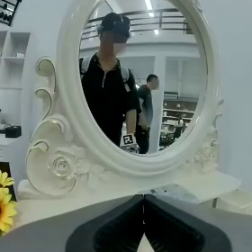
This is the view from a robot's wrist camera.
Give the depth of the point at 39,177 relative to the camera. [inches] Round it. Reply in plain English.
Measured from the camera, the point at 39,177 is 11 in away.
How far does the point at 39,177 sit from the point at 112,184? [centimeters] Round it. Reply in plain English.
From the point at 112,184 to the point at 39,177 it is 18 cm.
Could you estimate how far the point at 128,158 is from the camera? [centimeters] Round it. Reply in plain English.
Seen from the camera, the point at 128,158 lies at a depth of 35 cm.
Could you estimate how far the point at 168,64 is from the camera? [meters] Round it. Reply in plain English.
The point at 168,64 has a depth from the camera of 2.81 m.
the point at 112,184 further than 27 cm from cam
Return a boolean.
True
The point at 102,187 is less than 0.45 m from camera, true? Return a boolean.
True
